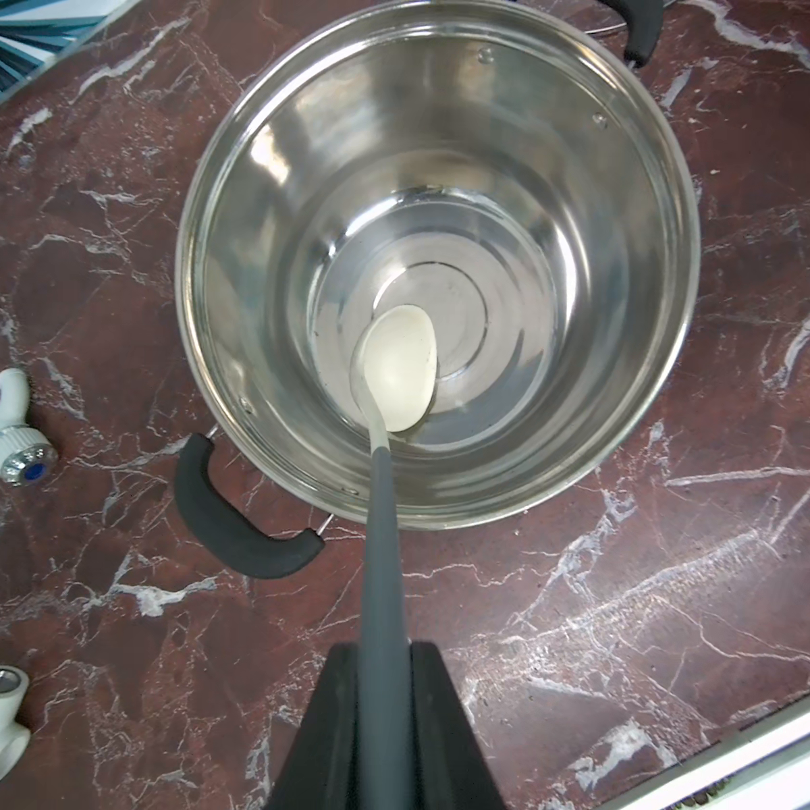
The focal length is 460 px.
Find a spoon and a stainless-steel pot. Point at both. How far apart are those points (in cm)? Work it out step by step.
Spoon: pixel (396, 372), depth ≈ 29.6 cm
Stainless-steel pot: pixel (646, 210), depth ≈ 23.1 cm
Difference in the image plane ≈ 14.4 cm
Depth difference = 29.6 - 23.1 = 6.5 cm
Total distance = sqrt(difference in the image plane^2 + depth difference^2) = sqrt(14.4^2 + 6.5^2) = 15.8 cm
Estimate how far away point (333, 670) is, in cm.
8.4
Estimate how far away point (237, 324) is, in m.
0.272
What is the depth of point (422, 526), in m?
0.209
